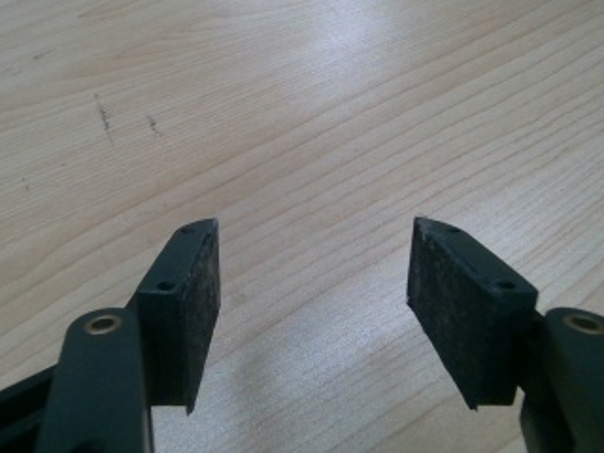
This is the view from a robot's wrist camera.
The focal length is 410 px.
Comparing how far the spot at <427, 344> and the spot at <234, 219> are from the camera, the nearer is the spot at <427, 344>.
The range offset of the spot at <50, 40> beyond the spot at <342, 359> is 0.098 m.
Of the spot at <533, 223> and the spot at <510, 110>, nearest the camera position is the spot at <533, 223>.
